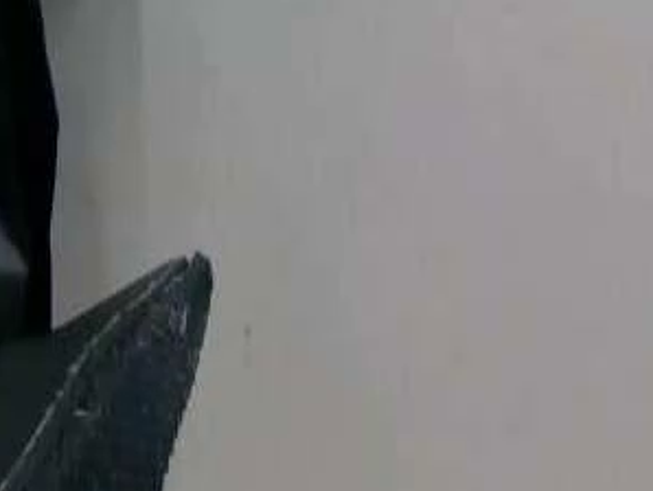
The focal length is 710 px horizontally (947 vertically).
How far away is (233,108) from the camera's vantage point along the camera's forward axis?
0.418 metres

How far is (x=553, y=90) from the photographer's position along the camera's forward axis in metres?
0.407

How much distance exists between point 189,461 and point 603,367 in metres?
0.254

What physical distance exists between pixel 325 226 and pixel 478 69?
0.113 metres

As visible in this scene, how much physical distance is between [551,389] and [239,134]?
0.217 meters

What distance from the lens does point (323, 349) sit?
42.6 centimetres

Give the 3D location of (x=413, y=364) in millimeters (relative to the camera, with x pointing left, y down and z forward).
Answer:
(-53, 54, 424)

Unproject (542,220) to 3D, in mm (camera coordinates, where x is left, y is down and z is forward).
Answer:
(-129, -11, 413)

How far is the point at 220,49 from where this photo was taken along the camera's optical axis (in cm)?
41.5

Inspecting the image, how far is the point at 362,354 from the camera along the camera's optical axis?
42.5 cm

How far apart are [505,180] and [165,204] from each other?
19.7 cm

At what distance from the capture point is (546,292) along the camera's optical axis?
417mm

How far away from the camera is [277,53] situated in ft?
1.359

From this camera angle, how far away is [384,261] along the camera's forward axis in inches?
16.52

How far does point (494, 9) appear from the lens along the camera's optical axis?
0.405 meters

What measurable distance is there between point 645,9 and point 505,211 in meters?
0.122

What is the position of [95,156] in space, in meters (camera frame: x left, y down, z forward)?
(0.127, -0.037, 0.421)

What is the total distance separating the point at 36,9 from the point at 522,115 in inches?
10.05
